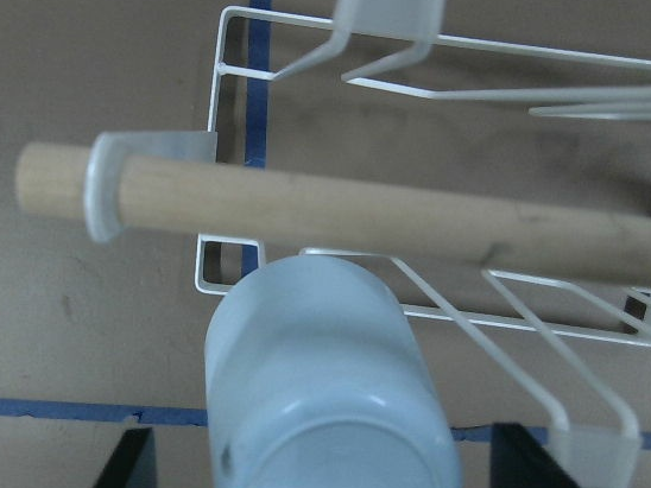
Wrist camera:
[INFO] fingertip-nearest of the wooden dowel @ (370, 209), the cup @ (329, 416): the cup
